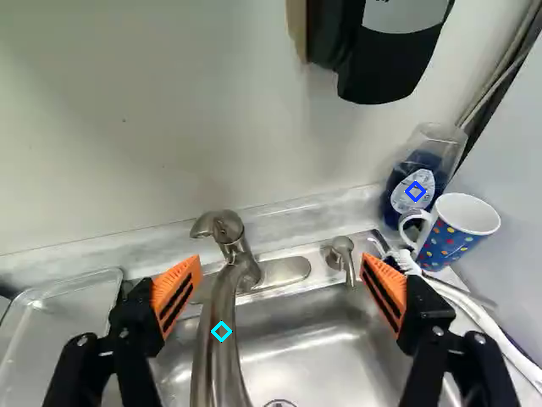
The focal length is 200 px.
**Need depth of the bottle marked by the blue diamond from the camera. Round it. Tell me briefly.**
Roughly 36 cm from the viewpoint.

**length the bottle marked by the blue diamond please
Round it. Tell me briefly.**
around 21 cm

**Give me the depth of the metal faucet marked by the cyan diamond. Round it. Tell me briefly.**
17 cm, roughly.

